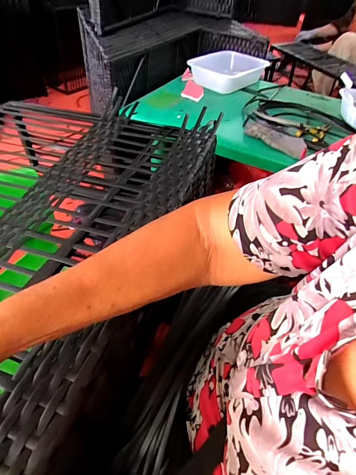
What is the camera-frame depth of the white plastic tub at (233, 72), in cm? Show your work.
Edges: (193, 81), (267, 60)
Real size across the view: about 28.7 cm
Size in pixels = sqrt((267 - 193)^2 + (81 - 60)^2) = 77 px
Focal length: about 300 px
Depth = focal length * real size / size in pixels = 300 * 28.7 / 77 = 111.8 cm
